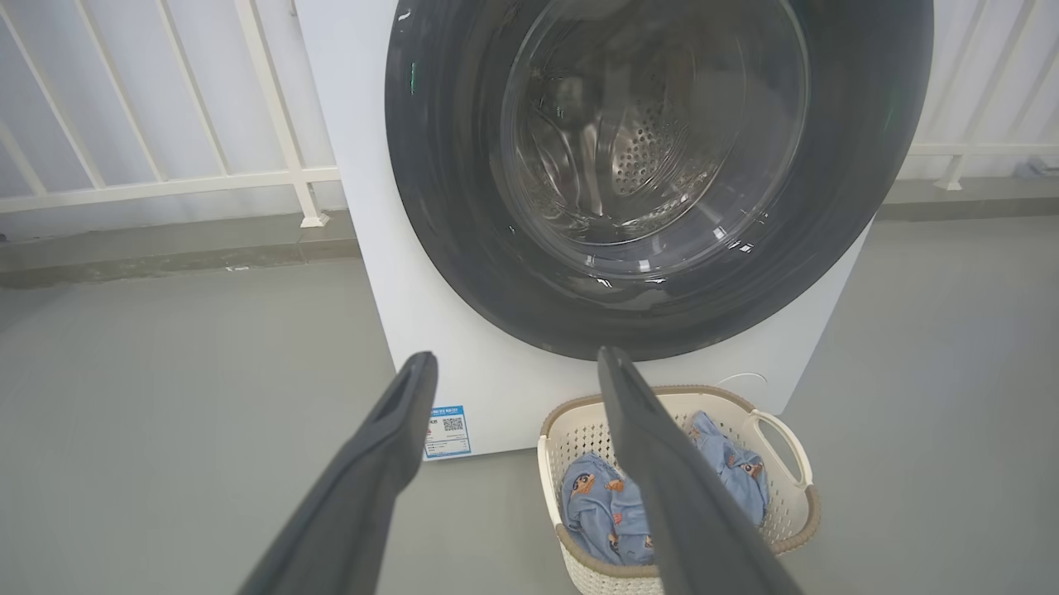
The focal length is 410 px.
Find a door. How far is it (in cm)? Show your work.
Pixel: (447, 207)
Opposite edges: (395, 180), (893, 180)
Apparent size = 893 - 395 = 498 px
Actual size ≈ 46.6 cm
Depth = focal length · actual size / apparent size = 410 · 46.6 / 498 = 38.4 cm
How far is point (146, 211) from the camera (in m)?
1.086
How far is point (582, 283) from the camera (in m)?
0.454
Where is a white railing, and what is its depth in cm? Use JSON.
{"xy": [162, 183], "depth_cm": 95.2}
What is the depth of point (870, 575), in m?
0.466
